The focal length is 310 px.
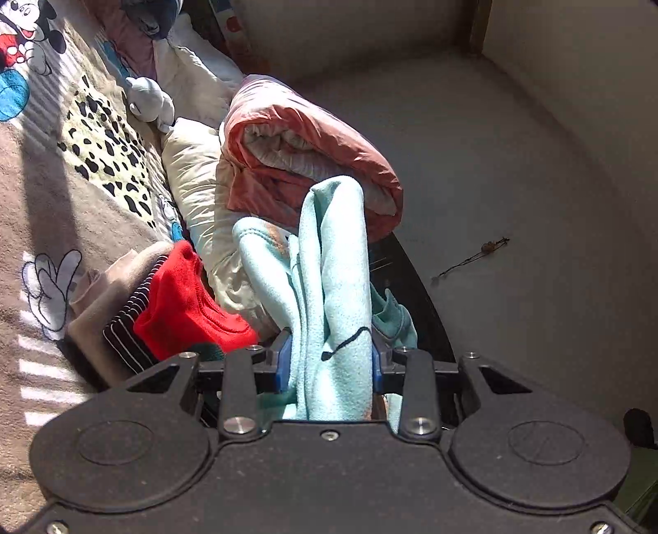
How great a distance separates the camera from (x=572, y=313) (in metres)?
1.007

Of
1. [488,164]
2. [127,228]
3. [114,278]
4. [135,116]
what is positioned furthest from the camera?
[488,164]

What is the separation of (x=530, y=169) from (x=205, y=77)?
147.9 centimetres

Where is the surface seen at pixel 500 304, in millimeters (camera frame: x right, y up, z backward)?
(672, -156, -1079)

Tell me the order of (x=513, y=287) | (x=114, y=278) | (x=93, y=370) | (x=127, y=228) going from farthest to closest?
(x=513, y=287), (x=127, y=228), (x=114, y=278), (x=93, y=370)

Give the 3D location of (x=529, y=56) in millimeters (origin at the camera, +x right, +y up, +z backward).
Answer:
(1228, 1290, -1262)

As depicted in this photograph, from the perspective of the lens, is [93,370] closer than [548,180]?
Yes

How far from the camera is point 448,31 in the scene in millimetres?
1517

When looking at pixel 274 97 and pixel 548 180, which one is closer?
pixel 274 97

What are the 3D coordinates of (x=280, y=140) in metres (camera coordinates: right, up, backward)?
(-0.120, 0.300, -0.689)

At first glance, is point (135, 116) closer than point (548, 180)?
Yes

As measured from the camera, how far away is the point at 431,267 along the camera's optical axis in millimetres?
1164

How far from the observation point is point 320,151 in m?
0.728

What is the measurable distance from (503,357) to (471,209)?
634 mm

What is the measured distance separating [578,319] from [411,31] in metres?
1.855

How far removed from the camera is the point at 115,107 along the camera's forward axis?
0.480 m

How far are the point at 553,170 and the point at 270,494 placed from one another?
5.732 feet

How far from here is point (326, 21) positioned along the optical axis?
4.109 feet

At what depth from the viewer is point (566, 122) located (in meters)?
1.264

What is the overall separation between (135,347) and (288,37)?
1.625 m

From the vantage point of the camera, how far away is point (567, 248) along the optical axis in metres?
1.097

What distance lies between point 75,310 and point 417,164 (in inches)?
53.89

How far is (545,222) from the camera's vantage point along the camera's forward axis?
1152mm
